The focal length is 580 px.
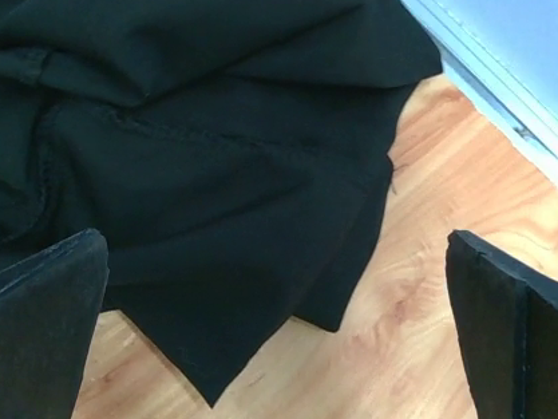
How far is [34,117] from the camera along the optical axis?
0.628 ft

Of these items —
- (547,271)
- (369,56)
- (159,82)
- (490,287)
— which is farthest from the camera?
(547,271)

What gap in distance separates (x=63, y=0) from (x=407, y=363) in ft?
0.584

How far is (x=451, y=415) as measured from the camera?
22.0 cm

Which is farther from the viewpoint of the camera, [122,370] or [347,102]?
[347,102]

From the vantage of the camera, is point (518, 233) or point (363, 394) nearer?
point (363, 394)

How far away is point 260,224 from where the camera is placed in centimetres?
19.4

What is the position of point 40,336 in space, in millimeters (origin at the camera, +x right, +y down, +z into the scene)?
(-46, 24, 115)

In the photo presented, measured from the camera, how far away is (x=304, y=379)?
0.710ft

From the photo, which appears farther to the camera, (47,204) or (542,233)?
(542,233)

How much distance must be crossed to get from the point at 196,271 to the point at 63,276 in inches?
2.76

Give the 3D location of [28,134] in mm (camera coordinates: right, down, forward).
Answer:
(-82, -25, 191)

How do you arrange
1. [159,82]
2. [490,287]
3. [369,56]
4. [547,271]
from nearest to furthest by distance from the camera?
[490,287] < [159,82] < [369,56] < [547,271]

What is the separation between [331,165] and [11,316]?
12.4cm

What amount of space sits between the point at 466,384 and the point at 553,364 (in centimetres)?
14.7

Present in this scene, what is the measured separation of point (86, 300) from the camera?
0.138m

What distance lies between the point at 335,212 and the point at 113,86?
8.5 cm

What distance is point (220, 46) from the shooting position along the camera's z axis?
0.621ft

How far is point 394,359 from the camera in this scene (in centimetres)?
22.4

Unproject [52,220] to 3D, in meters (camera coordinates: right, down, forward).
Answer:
(-0.077, 0.003, 0.199)

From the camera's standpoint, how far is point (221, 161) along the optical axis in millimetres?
195

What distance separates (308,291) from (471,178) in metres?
0.106

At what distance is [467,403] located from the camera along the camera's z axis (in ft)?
0.733
